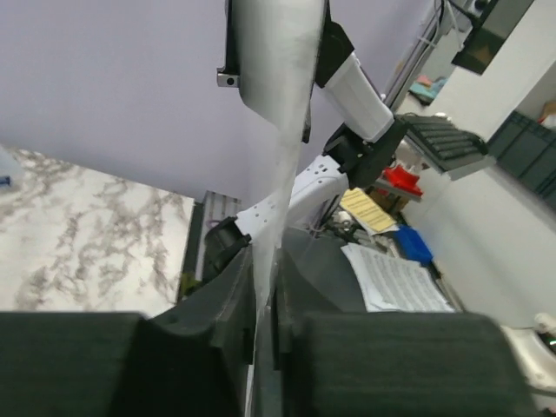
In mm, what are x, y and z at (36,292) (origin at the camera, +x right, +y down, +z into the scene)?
(-359, 117, 495)

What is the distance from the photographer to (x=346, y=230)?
98.6cm

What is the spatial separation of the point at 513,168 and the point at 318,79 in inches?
98.43

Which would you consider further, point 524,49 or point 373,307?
point 524,49

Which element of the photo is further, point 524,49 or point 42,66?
point 524,49

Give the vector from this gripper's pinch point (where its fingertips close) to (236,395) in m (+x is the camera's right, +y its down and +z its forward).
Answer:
(-0.005, 0.029, -0.061)

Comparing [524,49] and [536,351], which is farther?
[524,49]

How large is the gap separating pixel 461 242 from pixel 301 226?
2192mm

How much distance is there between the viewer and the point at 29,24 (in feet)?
2.03

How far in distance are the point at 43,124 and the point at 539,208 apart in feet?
8.49

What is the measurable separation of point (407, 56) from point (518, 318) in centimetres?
216.2

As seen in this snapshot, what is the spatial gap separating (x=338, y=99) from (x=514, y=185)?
7.941ft

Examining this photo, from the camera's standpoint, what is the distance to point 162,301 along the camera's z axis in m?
0.57

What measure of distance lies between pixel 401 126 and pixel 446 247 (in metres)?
2.54

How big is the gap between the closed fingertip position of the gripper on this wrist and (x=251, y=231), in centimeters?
39.4

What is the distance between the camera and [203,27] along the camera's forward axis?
64.1cm

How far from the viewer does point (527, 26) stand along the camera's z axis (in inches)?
94.14

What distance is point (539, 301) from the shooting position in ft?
6.70

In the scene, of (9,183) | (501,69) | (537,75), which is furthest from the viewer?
(501,69)

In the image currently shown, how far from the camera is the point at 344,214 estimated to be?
1045 millimetres

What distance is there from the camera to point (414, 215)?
3148 mm

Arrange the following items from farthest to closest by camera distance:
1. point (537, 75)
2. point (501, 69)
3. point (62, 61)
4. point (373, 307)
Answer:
1. point (501, 69)
2. point (537, 75)
3. point (373, 307)
4. point (62, 61)

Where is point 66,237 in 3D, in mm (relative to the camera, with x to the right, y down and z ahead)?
(-375, 43, 590)

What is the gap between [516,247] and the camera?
2.23m

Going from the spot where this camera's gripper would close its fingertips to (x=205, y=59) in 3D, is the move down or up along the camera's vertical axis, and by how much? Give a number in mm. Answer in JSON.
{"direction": "up", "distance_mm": 326}

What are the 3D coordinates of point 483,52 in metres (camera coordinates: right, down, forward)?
(0.345, -0.273, 0.573)

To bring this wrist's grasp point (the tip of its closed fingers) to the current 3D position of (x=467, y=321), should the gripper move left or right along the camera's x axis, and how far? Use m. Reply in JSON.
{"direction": "right", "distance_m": 0.026}
